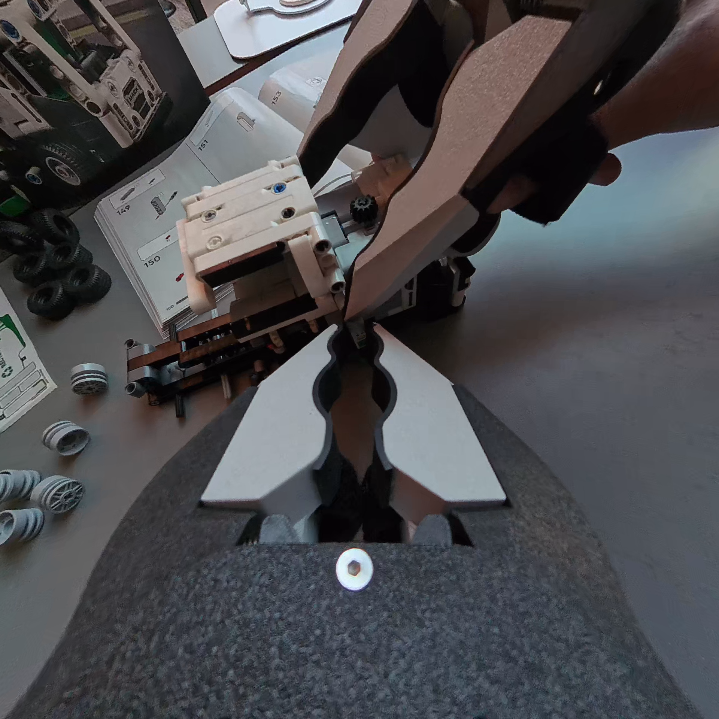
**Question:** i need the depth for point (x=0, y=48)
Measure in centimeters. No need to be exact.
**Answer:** approx. 21 centimeters

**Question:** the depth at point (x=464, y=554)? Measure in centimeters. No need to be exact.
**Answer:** approx. 5 centimeters

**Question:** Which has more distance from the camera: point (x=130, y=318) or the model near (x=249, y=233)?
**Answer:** point (x=130, y=318)

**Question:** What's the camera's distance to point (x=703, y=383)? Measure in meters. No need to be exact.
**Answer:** approx. 0.15 meters

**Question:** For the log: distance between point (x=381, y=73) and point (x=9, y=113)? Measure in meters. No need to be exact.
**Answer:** approx. 0.30 meters

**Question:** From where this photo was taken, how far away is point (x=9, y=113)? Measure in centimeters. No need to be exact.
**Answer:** approx. 23 centimeters

